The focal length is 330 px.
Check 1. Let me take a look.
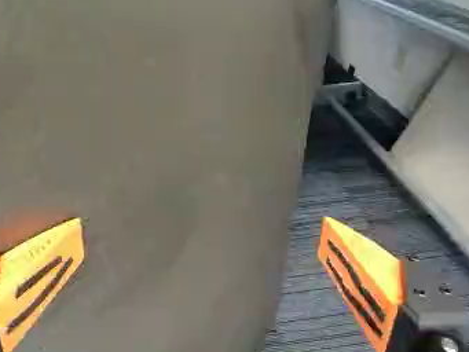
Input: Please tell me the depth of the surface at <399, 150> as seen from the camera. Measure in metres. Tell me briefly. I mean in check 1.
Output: Roughly 1.51 metres from the viewpoint.
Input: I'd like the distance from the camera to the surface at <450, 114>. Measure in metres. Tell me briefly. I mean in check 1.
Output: About 1.28 metres.
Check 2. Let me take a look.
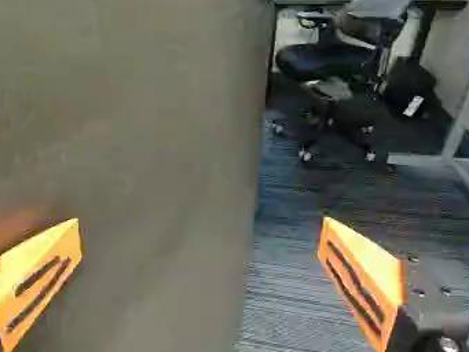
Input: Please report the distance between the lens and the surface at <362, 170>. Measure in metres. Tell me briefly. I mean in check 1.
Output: 1.55 metres or so.
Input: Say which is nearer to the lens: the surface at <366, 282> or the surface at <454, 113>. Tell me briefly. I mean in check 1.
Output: The surface at <366, 282> is the nearer one.
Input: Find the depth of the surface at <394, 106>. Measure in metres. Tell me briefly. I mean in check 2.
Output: The surface at <394, 106> sits about 2.65 metres away.
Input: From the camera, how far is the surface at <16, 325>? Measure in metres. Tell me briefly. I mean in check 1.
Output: Close to 0.13 metres.
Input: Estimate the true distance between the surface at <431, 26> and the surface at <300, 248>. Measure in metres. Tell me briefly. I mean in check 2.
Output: Just about 2.29 metres.
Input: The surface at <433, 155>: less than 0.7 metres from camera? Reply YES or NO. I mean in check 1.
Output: NO
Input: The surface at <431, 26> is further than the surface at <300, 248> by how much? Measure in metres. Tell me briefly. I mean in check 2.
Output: Estimated 1.28 metres.
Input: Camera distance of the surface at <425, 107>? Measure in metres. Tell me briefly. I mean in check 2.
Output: Estimated at 2.53 metres.
